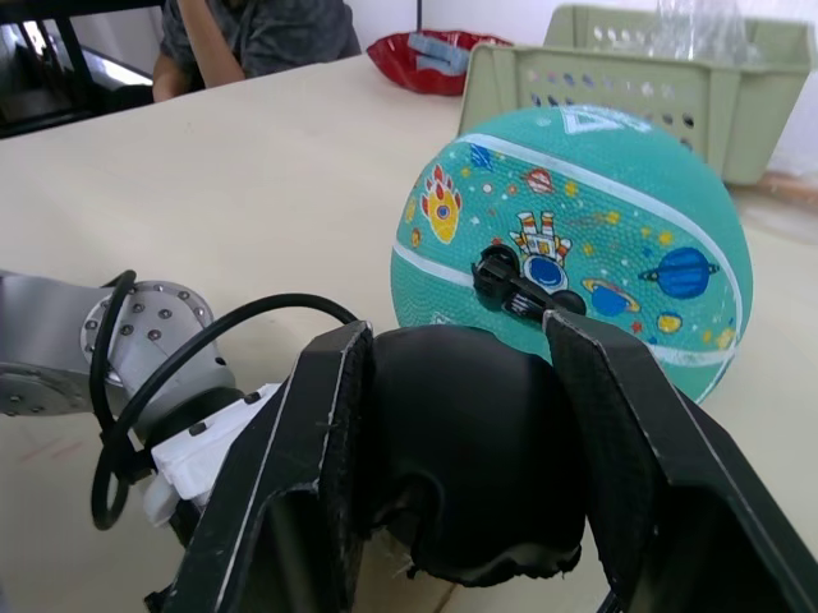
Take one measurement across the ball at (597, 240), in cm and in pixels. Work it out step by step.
Actual span ≈ 16.0 cm
Edge pixels: (409, 192), (753, 281)
Span in the image = √((753 − 409)² + (281 − 192)²) = 355 px
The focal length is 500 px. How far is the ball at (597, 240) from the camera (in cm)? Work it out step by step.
Depth = focal length × actual span / span in the image = 500 × 16.0 / 355 = 22.5 cm
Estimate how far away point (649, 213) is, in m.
0.197
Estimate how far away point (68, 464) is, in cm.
27.3
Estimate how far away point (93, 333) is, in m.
0.225
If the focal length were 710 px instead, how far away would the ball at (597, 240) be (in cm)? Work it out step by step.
Depth = focal length × actual span / span in the image = 710 × 16.0 / 355 = 32.0 cm
